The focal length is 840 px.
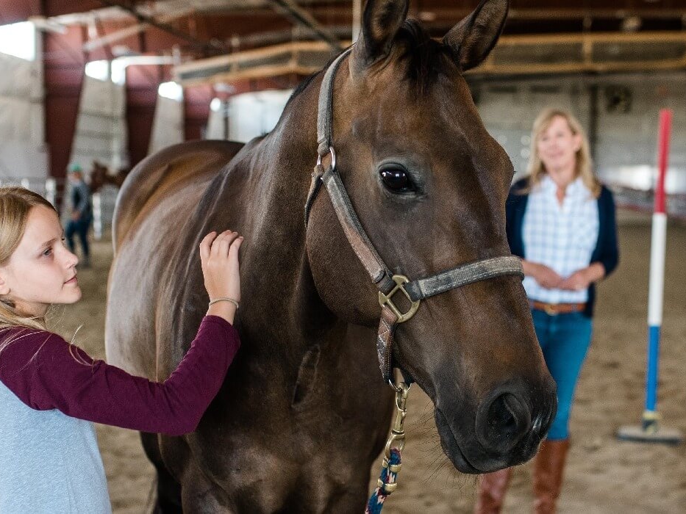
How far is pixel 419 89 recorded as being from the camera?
1322 mm

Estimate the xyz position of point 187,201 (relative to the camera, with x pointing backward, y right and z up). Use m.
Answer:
(-2.47, -0.44, 0.16)

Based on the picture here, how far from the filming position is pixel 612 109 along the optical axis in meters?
24.0

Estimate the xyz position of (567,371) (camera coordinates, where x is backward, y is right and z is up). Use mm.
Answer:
(-2861, 777, -397)

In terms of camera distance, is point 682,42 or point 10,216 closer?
point 10,216

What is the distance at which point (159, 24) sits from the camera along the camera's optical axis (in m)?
12.4

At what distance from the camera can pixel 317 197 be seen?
1434 mm

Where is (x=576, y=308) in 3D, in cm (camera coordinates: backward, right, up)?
(-284, 80, -18)

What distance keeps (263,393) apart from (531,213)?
1.56m

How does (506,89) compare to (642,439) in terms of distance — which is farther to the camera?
(506,89)

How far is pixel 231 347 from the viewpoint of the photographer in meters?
1.47

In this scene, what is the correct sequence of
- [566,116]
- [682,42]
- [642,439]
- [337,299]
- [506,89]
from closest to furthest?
[337,299] < [566,116] < [642,439] < [682,42] < [506,89]

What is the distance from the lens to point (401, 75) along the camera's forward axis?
1.34 meters

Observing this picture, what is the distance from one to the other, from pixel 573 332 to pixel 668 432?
176 cm

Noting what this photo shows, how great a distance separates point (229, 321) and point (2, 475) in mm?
436

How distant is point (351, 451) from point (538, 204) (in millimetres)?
1449

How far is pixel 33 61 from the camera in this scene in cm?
1617

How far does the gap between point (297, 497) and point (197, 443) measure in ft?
0.78

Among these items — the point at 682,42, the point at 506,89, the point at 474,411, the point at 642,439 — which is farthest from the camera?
the point at 506,89

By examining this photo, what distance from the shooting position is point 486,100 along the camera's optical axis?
24.6 meters

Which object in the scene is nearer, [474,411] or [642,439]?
[474,411]

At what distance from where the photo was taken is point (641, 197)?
23.0 m

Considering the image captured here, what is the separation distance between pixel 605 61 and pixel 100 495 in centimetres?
1759
